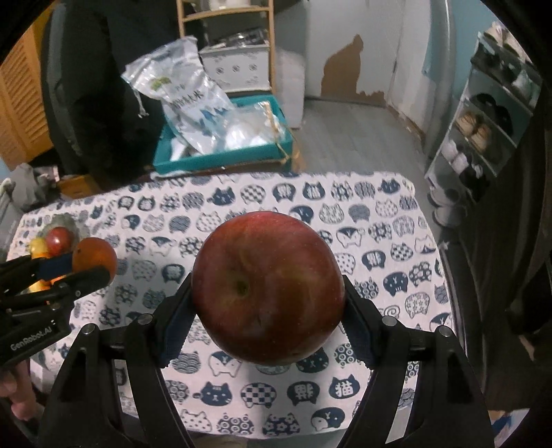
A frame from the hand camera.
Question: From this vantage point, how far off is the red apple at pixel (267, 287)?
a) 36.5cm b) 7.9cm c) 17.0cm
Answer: b

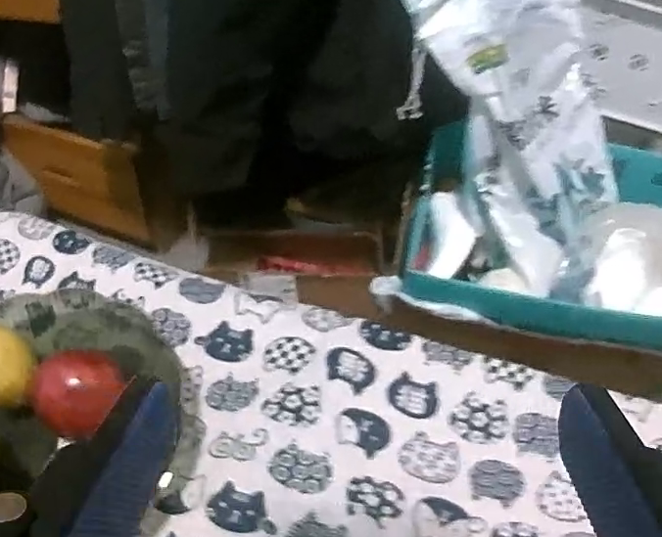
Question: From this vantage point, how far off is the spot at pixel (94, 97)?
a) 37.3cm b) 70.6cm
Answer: b

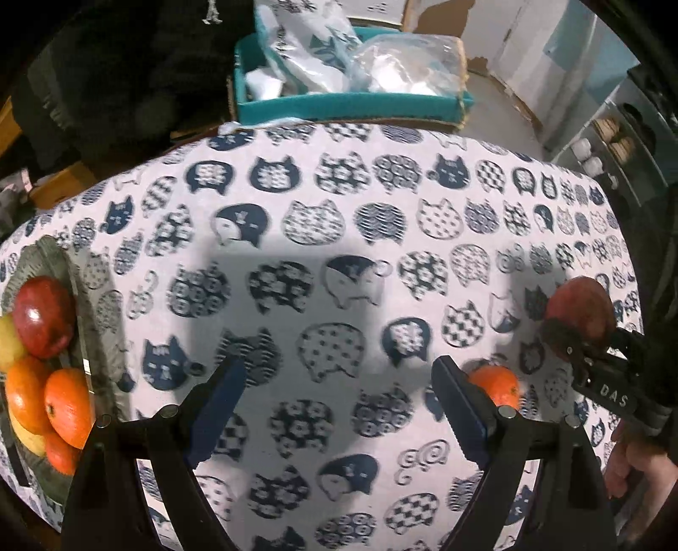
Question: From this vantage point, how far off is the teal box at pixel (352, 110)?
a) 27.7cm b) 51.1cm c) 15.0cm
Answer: a

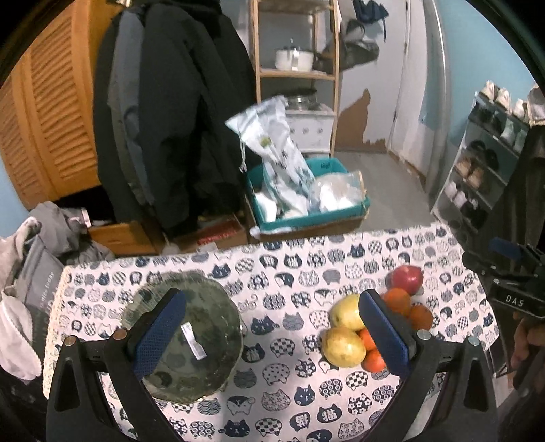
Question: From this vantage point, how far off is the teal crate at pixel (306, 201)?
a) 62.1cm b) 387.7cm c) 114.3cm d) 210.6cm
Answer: a

